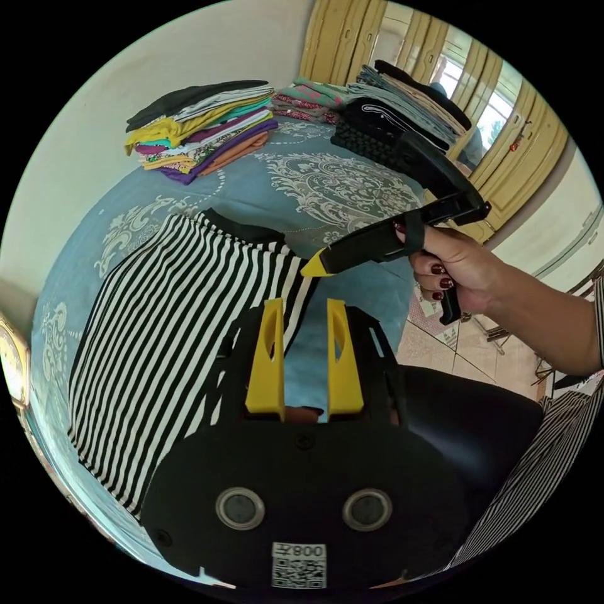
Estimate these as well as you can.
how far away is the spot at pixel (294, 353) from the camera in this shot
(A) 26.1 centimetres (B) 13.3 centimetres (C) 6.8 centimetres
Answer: A
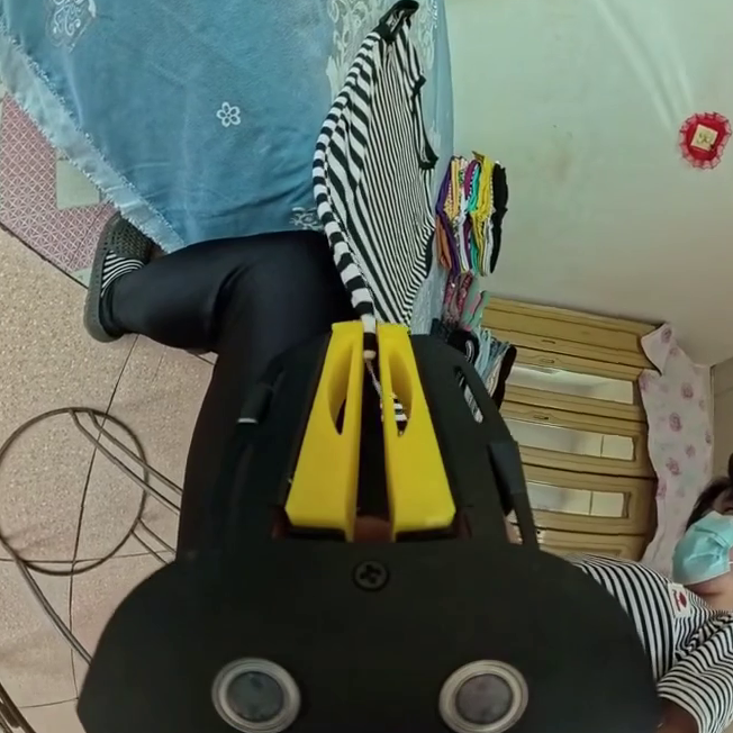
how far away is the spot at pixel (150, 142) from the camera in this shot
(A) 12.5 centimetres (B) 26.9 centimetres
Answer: B
